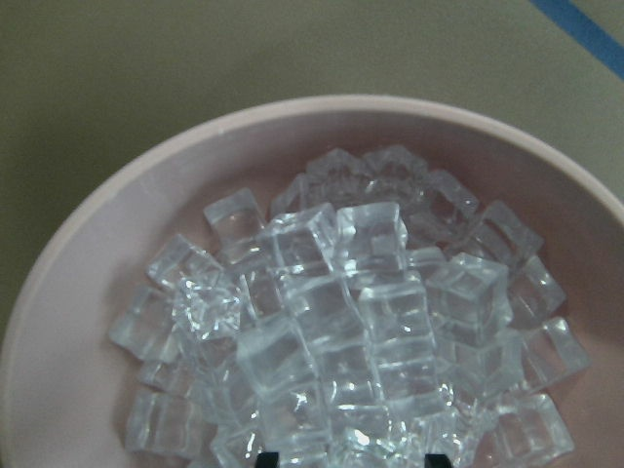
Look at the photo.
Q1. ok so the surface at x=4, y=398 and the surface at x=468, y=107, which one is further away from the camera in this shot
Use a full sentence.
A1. When the surface at x=4, y=398 and the surface at x=468, y=107 are compared by camera distance, the farther is the surface at x=468, y=107.

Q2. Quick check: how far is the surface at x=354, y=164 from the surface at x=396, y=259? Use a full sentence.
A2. The 3D distance between the surface at x=354, y=164 and the surface at x=396, y=259 comes to 0.037 m.

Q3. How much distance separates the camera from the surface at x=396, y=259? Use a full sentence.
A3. In this image, the depth of the surface at x=396, y=259 is roughly 0.156 m.

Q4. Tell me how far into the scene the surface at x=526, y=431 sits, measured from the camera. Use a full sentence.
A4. From the lens, the surface at x=526, y=431 is about 0.173 m away.

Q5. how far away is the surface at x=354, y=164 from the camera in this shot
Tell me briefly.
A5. The surface at x=354, y=164 is at a depth of 0.160 m.

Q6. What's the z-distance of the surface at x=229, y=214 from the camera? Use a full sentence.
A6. From the viewpoint of this photo, the surface at x=229, y=214 is 0.174 m away.

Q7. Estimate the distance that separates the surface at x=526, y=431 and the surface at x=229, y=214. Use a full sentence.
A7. The direct distance between the surface at x=526, y=431 and the surface at x=229, y=214 works out to 0.141 m.

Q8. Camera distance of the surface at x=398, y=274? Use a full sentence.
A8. The surface at x=398, y=274 appears at a camera distance of 0.157 m.

